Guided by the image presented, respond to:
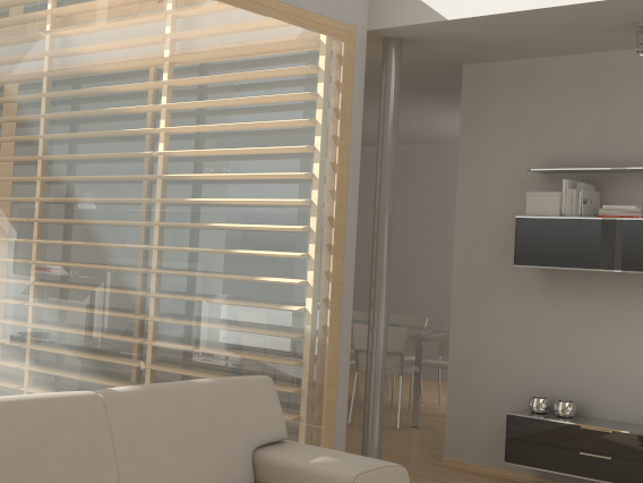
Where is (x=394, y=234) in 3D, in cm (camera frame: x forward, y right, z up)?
(1188, 87, 9)

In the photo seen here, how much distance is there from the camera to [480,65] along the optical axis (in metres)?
6.67

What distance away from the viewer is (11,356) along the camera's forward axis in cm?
426

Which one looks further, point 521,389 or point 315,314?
point 521,389

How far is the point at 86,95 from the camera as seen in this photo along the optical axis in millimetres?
4491

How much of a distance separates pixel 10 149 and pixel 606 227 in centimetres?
328

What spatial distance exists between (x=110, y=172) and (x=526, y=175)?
291 cm

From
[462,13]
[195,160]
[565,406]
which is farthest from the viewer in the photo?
[565,406]

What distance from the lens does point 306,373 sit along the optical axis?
5.62 meters

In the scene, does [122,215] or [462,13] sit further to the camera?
[462,13]

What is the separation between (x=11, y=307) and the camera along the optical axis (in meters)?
4.26

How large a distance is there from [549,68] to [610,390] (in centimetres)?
205

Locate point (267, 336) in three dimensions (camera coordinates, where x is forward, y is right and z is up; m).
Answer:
(5.38, -0.28, -0.50)

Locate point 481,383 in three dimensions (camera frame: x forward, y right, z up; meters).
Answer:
(6.57, 1.05, -0.93)

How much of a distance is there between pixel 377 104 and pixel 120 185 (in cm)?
450

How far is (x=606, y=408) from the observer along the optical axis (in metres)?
5.97

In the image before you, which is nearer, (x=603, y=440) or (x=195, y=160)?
(x=195, y=160)

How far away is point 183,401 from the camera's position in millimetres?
3871

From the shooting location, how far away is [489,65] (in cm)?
663

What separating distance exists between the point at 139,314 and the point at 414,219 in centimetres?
723

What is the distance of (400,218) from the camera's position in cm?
1184

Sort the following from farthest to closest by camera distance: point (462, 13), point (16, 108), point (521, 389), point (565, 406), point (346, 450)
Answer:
point (346, 450)
point (521, 389)
point (565, 406)
point (462, 13)
point (16, 108)

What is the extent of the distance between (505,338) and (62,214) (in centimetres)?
317
